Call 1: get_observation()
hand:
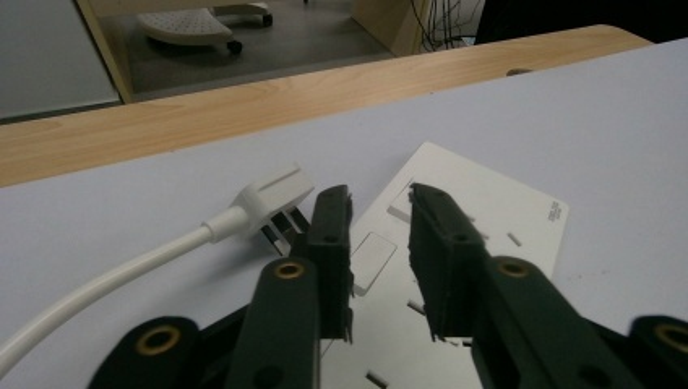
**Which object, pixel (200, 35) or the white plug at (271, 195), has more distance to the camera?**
pixel (200, 35)

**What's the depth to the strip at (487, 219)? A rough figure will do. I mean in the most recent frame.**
17 centimeters

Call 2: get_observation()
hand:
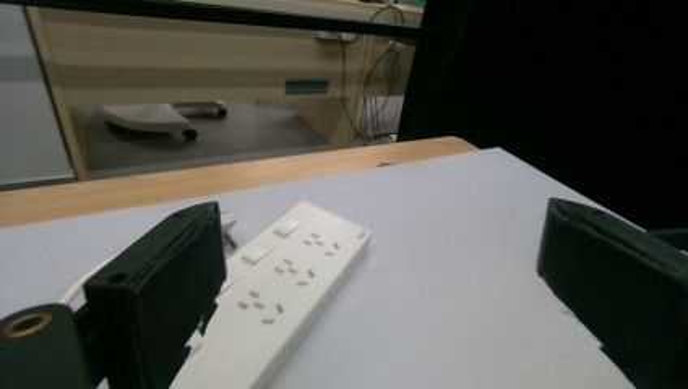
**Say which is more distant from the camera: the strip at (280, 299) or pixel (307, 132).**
pixel (307, 132)

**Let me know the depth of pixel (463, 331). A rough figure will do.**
30 centimeters

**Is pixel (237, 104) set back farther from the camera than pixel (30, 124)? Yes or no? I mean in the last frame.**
yes

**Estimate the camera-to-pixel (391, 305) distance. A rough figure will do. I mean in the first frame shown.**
14 centimeters

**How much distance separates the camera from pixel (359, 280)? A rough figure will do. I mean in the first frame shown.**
14 centimeters

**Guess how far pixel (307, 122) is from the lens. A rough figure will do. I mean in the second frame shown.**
222 centimeters

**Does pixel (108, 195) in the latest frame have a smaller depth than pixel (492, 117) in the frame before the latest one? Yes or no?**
no

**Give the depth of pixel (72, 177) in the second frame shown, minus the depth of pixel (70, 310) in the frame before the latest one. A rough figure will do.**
117 centimeters

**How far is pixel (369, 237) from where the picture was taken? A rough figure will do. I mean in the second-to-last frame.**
16 centimeters

